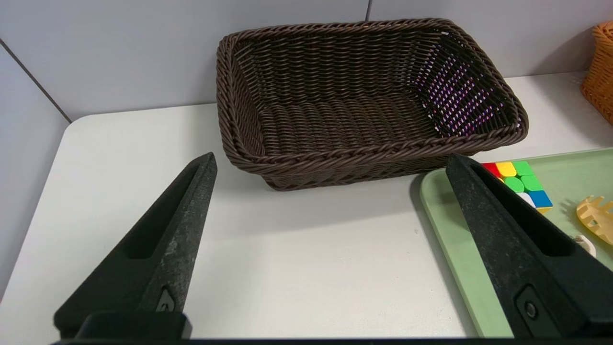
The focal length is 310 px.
Query: What is the direct line distance between the point at [249, 316] and the dark brown basket @ [335, 110]? Report lengths in centimetres. A rough figure will do.
Result: About 27cm apart.
Query: please estimate depth for the dark brown basket @ [335, 110]
Report lengths in centimetres. A rough figure will do.
Result: 42cm.
Query: How far from the camera would you say the point at [324, 132] is? Report lengths in centimetres. A rough figure will do.
Result: Its depth is about 40cm.
Query: Depth to the point at [367, 49], please. Report lengths in centimetres. A rough figure will do.
Result: Somewhere near 39cm.
Query: How far from the point at [367, 49] is the point at [324, 132]? Report lengths in centimetres. A rough figure will do.
Result: Somewhere around 12cm.
